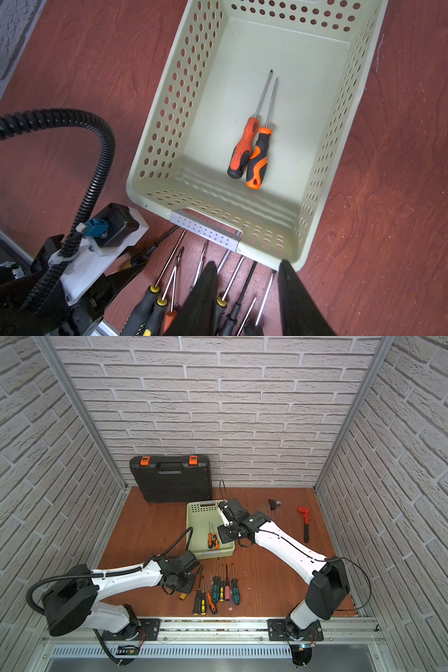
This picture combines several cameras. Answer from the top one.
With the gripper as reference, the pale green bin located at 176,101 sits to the left.
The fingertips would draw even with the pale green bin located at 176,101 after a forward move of 7.9 inches.
